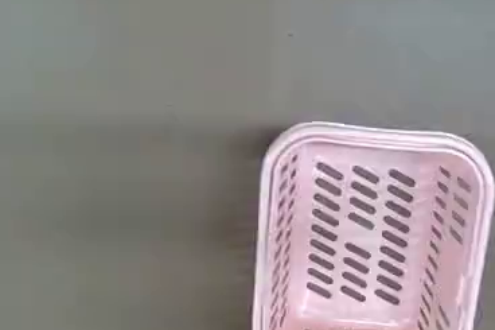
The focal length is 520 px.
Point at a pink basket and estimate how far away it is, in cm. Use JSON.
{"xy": [375, 214], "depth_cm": 60.7}
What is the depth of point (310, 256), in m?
0.622
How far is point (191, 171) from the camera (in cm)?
60.5
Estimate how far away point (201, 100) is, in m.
0.586
